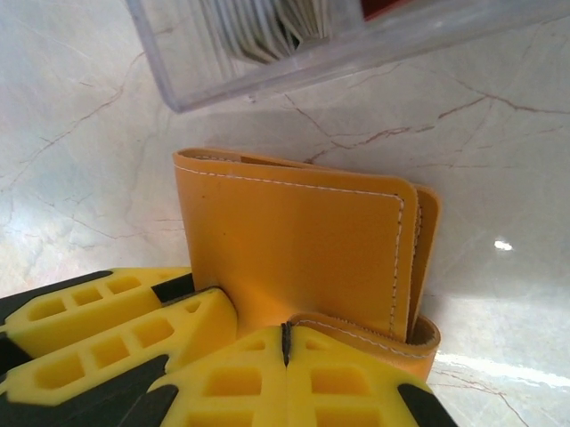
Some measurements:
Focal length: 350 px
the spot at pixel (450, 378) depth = 10.9 centimeters
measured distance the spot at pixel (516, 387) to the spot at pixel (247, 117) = 11.0 centimeters
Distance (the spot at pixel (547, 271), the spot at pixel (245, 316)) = 8.6 centimeters
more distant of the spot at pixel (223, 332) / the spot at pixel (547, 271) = the spot at pixel (223, 332)
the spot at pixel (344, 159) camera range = 9.4 centimeters
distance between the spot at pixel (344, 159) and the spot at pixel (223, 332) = 6.7 centimeters
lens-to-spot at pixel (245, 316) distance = 11.8 centimeters
